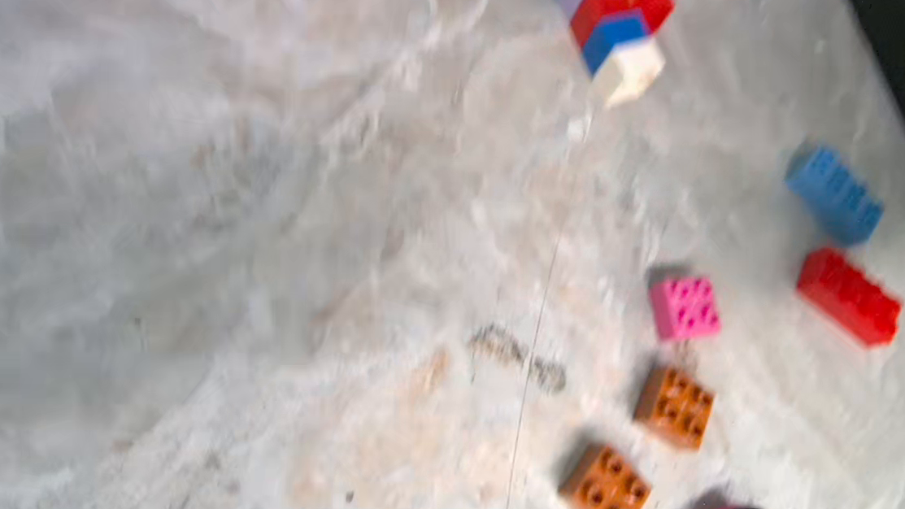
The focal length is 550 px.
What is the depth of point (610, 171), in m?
0.348
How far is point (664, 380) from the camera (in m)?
0.295
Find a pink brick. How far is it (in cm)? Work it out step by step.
Location: (684, 298)
Edges: (653, 314), (714, 302)
Apparent span = √((714 - 653)² + (314 - 302)²) = 62 px
Real span ≈ 3.5 cm
Distance = focal length · real span / apparent span = 550 · 3.5 / 62 = 31.0 cm
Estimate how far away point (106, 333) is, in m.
0.238
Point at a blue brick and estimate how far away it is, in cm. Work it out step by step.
Location: (820, 180)
Edges: (803, 161), (870, 236)
Apparent span = √((870 - 803)² + (236 - 161)²) = 101 px
Real span ≈ 6.7 cm
Distance = focal length · real span / apparent span = 550 · 6.7 / 101 = 36.5 cm
